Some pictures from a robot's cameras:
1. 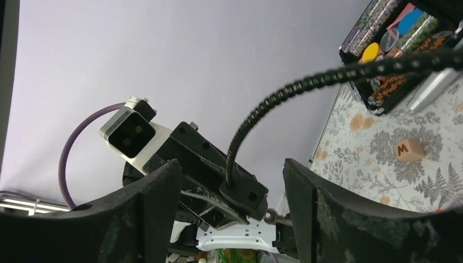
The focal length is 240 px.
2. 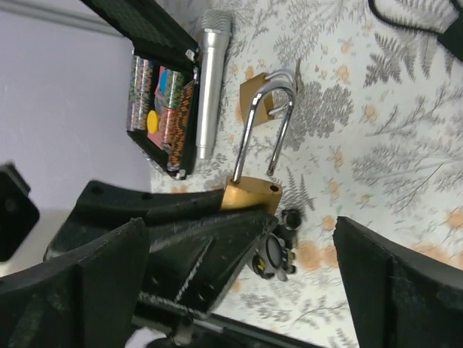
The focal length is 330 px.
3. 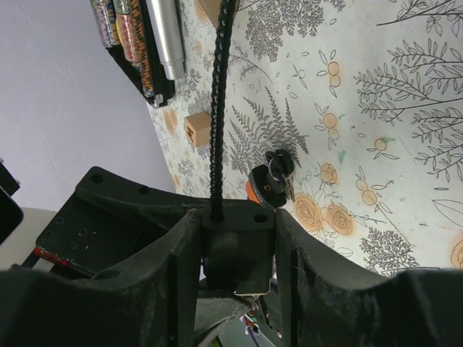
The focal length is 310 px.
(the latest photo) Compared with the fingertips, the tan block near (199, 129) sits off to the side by 5 cm left.
